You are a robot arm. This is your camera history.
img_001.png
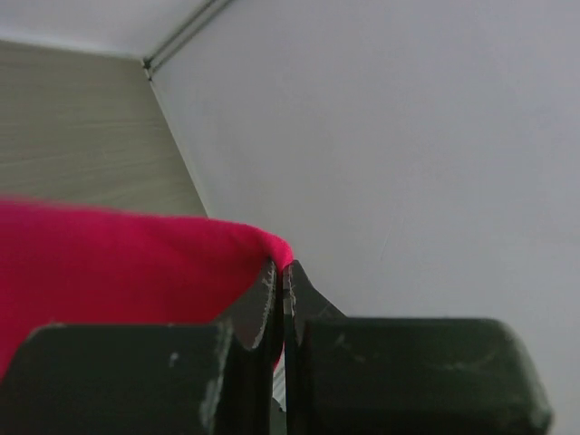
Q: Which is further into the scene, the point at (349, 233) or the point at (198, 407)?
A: point at (349, 233)
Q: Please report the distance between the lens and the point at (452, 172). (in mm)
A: 575
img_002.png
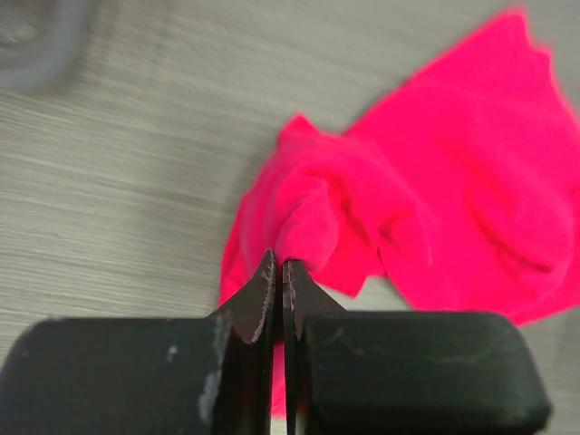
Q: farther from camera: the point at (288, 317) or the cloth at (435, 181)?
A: cloth at (435, 181)
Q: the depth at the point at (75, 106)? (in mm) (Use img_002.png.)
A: 275
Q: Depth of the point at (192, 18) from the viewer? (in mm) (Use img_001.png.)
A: 717
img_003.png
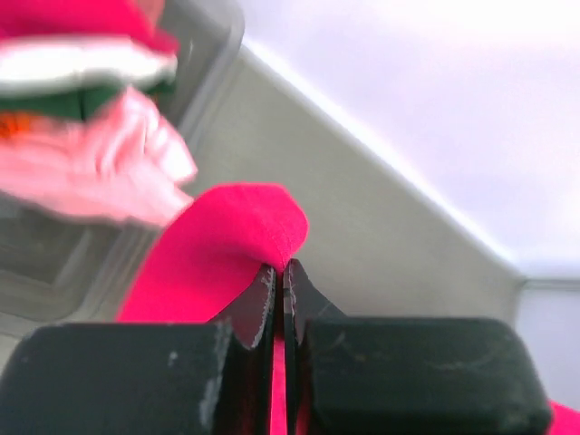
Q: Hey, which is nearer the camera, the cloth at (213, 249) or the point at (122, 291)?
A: cloth at (213, 249)
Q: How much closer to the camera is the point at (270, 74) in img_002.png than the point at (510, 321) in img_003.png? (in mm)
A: 518
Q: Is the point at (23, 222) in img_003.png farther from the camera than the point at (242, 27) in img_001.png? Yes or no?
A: no
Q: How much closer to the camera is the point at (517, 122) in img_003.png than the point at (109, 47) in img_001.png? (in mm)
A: 213
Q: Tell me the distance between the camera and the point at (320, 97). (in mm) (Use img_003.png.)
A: 583
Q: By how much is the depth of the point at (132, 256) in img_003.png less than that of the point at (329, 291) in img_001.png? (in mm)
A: 329
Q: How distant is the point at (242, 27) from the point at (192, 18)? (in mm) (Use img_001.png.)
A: 117
